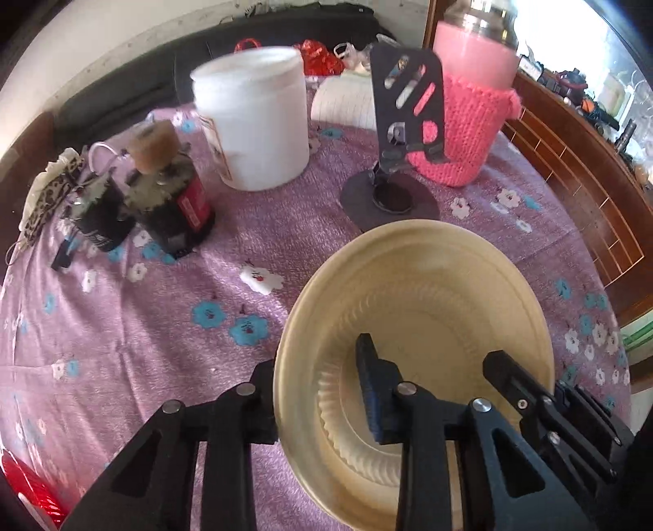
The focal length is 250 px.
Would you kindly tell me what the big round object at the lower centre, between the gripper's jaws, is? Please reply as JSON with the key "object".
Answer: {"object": "plate"}
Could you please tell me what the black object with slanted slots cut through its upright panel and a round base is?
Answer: It looks like a phone stand.
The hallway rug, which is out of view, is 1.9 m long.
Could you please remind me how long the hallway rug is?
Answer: The hallway rug is 1.9 m long.
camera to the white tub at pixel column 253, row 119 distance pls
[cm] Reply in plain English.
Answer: Estimated at 13.6cm.
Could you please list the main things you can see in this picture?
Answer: I can see a plate, a tub, a phone stand, a bottle in a knitted sleeve, dark jars, a flowered tablecloth and black gripper jaws.
